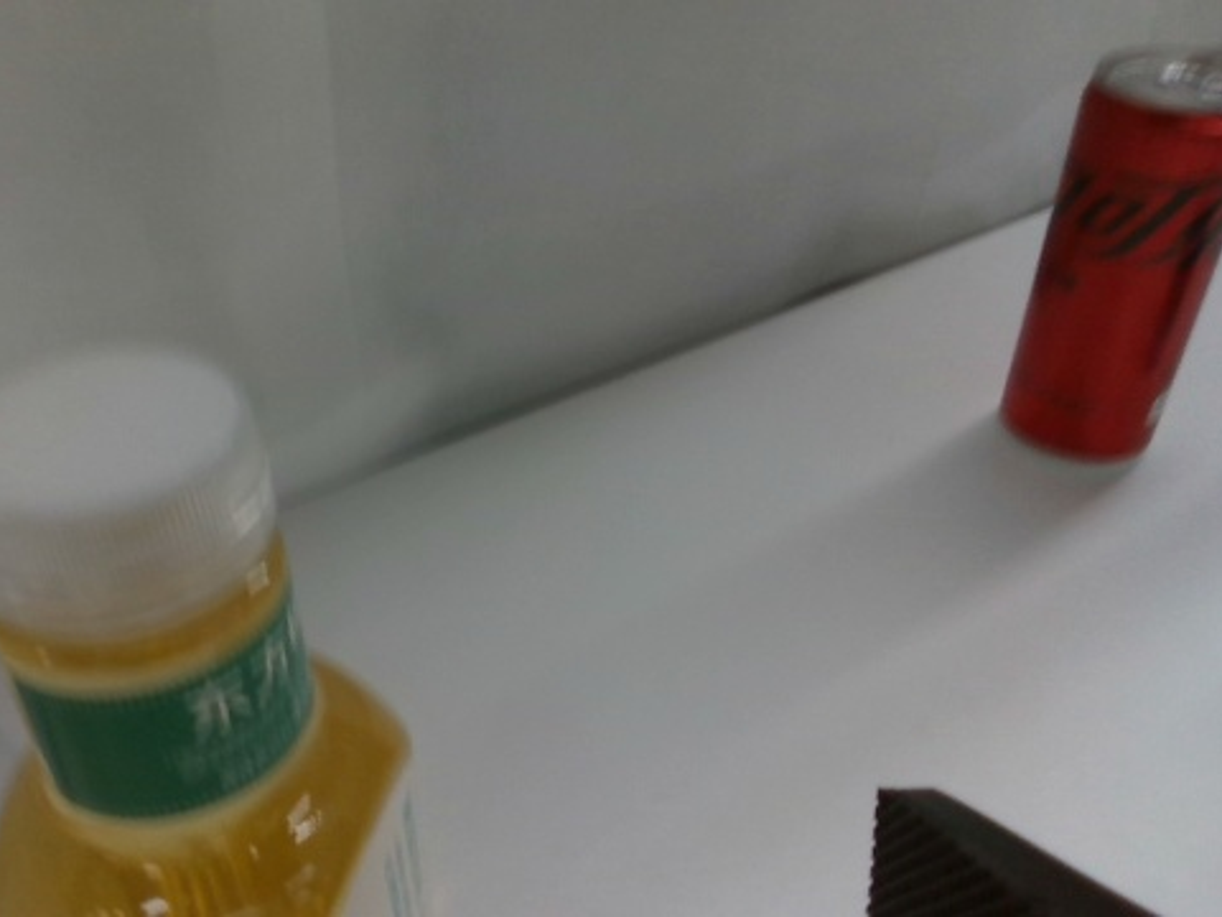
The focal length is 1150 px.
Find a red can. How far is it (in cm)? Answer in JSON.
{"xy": [1172, 123], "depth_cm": 33.5}
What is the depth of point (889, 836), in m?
0.108
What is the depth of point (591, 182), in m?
0.430
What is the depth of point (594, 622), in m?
0.361
